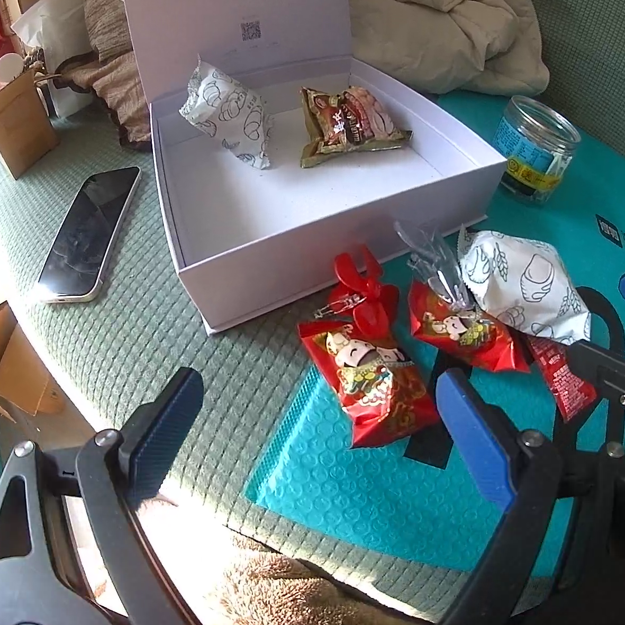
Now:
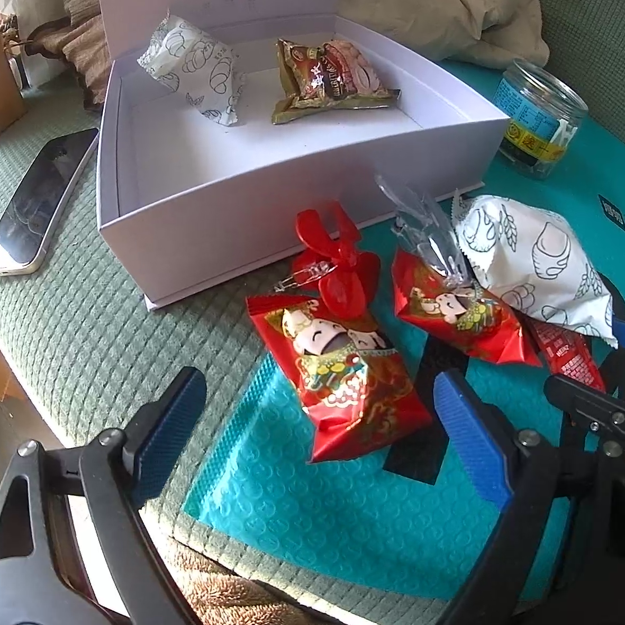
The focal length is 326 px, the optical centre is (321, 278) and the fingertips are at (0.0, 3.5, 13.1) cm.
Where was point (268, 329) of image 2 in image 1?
[315, 348]
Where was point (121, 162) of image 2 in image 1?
[174, 207]
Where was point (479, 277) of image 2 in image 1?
[478, 302]
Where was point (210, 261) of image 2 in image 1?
[260, 294]
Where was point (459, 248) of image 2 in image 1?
[461, 280]
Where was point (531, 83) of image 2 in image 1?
[527, 121]
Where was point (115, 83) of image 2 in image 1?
[155, 127]
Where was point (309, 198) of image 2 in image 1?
[341, 243]
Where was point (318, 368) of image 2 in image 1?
[355, 377]
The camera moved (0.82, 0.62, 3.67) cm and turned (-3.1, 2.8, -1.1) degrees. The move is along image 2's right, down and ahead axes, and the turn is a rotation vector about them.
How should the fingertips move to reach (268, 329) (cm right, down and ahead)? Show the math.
Match in image 1: (315, 348)
Lens distortion: small
Without the rotation = (315, 348) rotated by (3.1, -2.8, 1.1) degrees = (298, 330)
Disparity in x = 298 - 268 = 30 px
Pixels from centre = 298 - 321 = -23 px
Depth = (focal length * move right - pixels from centre * move ahead) / disparity = (326 * 0.82 - (-23) * 3.67) / 30 = (267.32 - (-84.41)) / 30 = 351.73 / 30 = 11.7 cm
Right of the camera = (x - centre x) * depth / focal length = (268 - 321) * 11.7 / 326 = -1.9 cm
Down from the camera = (y - centre y) * depth / focal length = (329 - 278) * 11.7 / 326 = 1.8 cm
Offset = (right, down, depth) - fingertips = (-1.9, 1.8, 11.7) - (0.0, 3.5, 13.1) = (-1.9, -1.7, -1.4) cm
Would closing now pinch that exact spot? no
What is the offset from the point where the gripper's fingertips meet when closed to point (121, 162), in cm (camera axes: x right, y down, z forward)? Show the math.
Match in image 1: (174, 207)
Lens distortion: too large to triangulate
Depth ~ 15.4 cm
Right of the camera ~ -11.6 cm
Down from the camera ~ -6.7 cm
Offset = (right, down, depth) - fingertips = (-11.6, -6.7, 15.4) - (0.0, 3.5, 13.1) = (-11.6, -10.2, 2.3) cm
Would closing now pinch that exact spot? no
